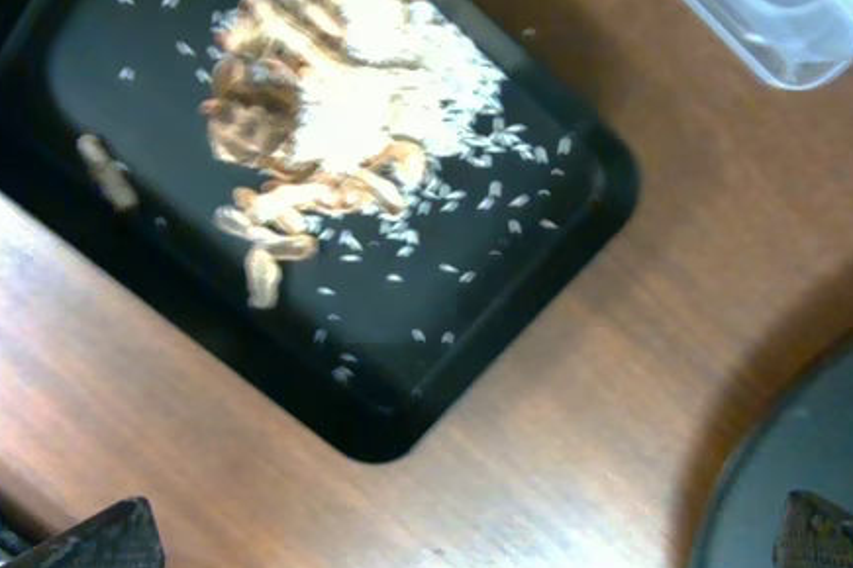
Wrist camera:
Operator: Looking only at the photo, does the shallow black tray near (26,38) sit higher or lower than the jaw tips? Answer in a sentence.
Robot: In the photo, the shallow black tray near (26,38) appears higher than the jaw tips.
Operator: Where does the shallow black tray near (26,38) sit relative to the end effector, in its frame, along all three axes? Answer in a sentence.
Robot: Travel 0.205 m left, 0.055 m up and 0.240 m forward.
